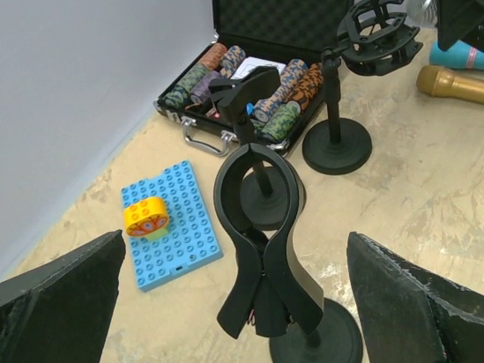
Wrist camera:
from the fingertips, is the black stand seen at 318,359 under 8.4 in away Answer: no
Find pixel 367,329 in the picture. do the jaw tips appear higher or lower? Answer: higher
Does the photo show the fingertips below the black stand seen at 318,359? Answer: no
